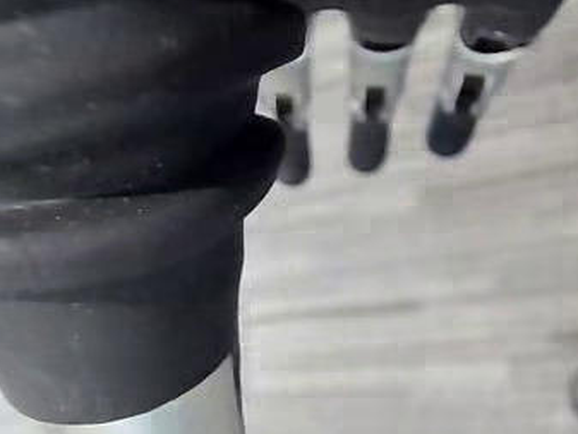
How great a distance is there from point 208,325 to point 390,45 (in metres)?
0.087

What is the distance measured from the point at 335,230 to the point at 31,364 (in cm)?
60.6

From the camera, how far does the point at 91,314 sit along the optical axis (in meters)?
0.061

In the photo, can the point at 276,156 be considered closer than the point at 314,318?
Yes

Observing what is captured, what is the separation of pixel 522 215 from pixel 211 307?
54.7cm

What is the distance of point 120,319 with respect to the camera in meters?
0.063

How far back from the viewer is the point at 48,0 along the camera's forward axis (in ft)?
0.159

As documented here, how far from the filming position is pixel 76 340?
0.062 metres

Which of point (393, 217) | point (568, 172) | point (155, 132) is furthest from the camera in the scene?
point (393, 217)

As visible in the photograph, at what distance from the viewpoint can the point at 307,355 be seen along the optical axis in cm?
65.5

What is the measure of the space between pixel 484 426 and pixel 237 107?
57.3 centimetres

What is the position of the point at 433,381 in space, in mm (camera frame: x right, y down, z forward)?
(163, 187, 573)

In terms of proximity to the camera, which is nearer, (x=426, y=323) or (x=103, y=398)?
(x=103, y=398)

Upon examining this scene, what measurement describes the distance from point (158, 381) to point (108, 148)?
31mm

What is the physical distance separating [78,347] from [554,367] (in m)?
0.558

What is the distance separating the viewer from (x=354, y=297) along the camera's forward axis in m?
0.634

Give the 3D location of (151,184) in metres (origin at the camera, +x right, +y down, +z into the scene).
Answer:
(-0.016, -0.004, 0.061)

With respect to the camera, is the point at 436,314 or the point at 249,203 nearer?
the point at 249,203

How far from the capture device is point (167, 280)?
64 mm

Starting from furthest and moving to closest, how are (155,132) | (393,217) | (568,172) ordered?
(393,217) → (568,172) → (155,132)

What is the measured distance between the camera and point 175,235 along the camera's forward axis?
0.203 feet

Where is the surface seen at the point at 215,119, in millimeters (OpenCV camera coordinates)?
(-9, -12, 62)

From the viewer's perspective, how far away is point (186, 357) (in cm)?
6.9
